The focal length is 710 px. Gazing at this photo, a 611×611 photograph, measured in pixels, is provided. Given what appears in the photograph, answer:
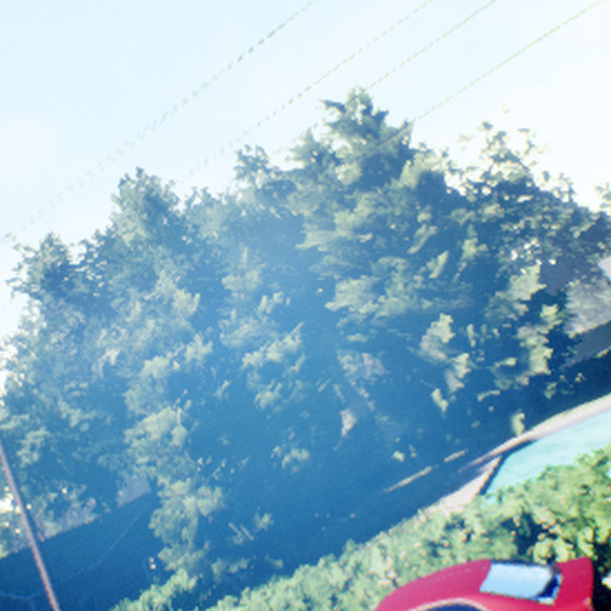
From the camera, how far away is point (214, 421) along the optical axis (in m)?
32.0

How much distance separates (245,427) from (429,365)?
690 inches

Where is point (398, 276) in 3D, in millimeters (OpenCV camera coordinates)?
(5363, -1876, 46044)

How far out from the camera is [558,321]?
44.2 m

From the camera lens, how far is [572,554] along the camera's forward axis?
506 inches

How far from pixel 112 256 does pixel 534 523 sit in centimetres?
3878

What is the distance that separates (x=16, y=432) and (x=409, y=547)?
1599 inches

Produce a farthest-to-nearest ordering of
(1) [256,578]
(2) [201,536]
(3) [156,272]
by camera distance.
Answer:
1. (3) [156,272]
2. (1) [256,578]
3. (2) [201,536]

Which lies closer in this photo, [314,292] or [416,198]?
[416,198]

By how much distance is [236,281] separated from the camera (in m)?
42.9

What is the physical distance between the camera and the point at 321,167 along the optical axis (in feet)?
163

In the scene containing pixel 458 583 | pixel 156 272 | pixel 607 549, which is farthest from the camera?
pixel 156 272

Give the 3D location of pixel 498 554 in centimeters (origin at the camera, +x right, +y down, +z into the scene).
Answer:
(319, 430, 1326)

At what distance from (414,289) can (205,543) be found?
22.8 meters

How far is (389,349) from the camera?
4694 cm

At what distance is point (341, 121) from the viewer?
4964cm

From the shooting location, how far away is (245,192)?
7250 centimetres

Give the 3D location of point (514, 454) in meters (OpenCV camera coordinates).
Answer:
(10.31, 7.63, 39.46)

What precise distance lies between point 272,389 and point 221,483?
401 inches

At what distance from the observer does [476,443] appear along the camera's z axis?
5102 cm

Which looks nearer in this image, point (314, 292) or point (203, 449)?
point (203, 449)

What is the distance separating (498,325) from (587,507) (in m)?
33.8

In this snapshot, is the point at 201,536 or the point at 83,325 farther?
the point at 83,325
